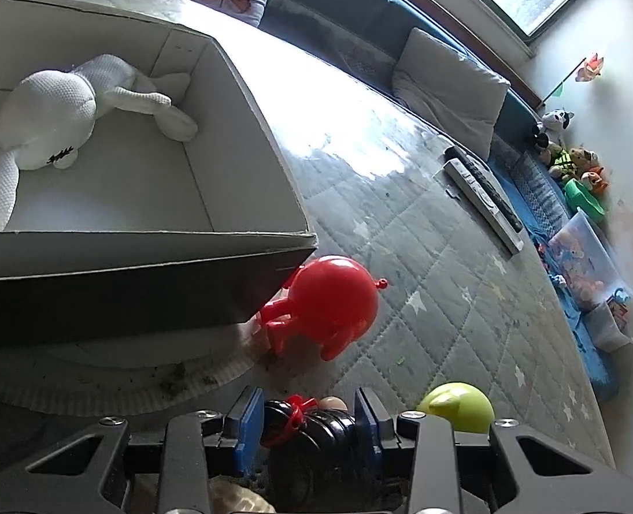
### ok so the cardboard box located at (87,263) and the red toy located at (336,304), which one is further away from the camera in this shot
The red toy

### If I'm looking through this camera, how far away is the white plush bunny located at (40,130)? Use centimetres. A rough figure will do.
17 cm

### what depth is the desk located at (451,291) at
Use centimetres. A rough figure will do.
38 cm

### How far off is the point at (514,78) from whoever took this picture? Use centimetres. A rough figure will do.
233 cm

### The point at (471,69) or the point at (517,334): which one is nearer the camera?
The point at (517,334)

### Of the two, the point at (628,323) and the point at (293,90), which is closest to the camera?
The point at (293,90)

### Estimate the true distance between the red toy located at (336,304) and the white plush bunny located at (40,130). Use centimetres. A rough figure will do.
17 cm

